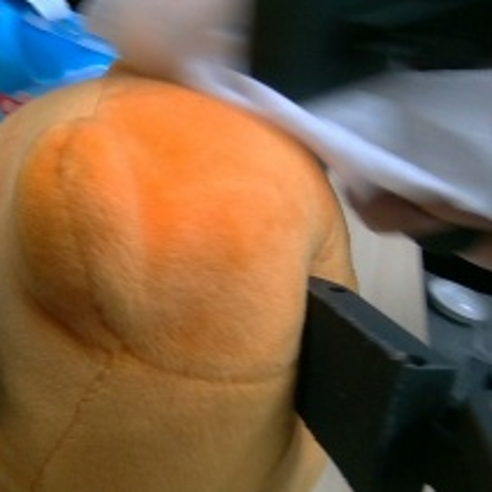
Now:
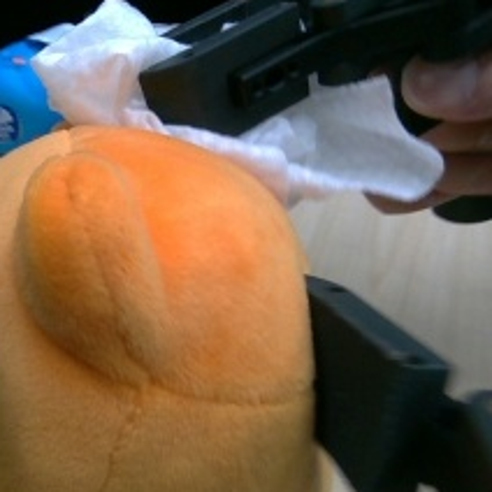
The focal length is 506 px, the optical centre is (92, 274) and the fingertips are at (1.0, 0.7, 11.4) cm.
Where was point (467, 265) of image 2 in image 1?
[385, 286]
